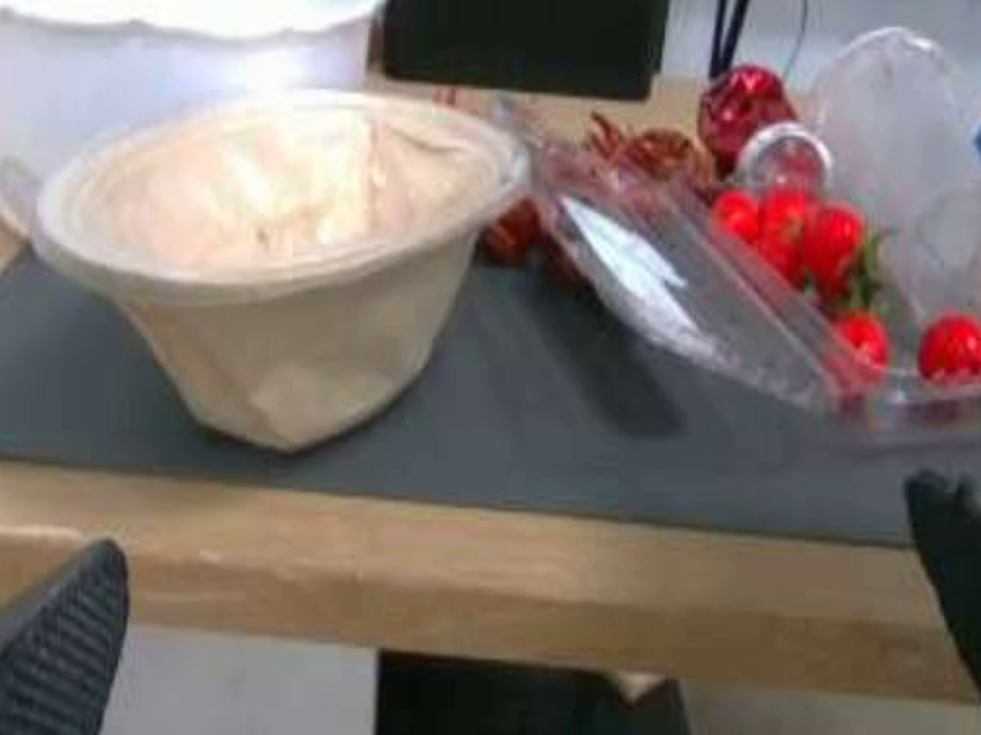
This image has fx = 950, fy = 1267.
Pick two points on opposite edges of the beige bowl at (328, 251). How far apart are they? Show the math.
Physical size ≈ 12.1 cm
Edges: (197, 115), (427, 354)
Size in pixels = √((427 - 197)² + (354 - 115)²) = 332 px
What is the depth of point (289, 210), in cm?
37.9
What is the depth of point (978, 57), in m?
2.73
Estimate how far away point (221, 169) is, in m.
0.37
